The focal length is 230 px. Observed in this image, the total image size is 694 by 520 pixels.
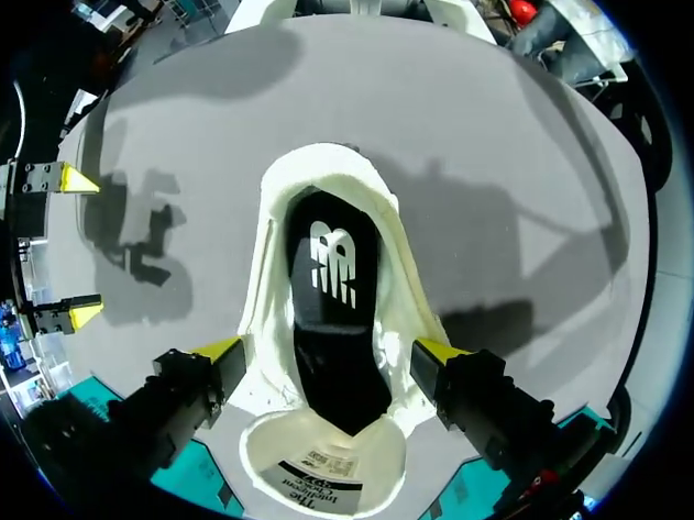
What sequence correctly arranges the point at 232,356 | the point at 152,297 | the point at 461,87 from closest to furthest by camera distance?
the point at 232,356
the point at 461,87
the point at 152,297

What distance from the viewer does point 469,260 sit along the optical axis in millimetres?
195

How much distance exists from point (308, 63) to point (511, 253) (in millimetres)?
290

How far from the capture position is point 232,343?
9.3 centimetres

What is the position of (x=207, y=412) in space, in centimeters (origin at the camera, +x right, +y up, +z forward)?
(-5.1, -5.7, 6.0)

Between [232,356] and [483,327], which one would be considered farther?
[483,327]

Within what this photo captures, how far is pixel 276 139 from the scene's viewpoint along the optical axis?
190mm

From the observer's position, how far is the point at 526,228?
190mm

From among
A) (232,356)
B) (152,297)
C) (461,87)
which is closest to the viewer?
(232,356)

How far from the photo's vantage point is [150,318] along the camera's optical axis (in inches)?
8.24

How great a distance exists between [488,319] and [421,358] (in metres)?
0.16

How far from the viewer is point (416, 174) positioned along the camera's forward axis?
0.623 feet

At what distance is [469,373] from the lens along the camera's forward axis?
0.07m

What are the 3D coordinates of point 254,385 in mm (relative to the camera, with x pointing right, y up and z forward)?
(-53, -74, 114)

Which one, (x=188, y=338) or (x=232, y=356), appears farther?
(x=188, y=338)

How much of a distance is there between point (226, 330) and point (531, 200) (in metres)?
0.35

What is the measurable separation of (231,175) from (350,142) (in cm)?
11.6

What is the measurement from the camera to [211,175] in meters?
0.19

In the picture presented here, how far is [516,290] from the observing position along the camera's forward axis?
0.20 meters

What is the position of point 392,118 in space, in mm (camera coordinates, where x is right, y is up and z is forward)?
(43, 132, 185)

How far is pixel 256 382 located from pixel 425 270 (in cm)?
15.8

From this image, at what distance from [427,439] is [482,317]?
0.17 metres
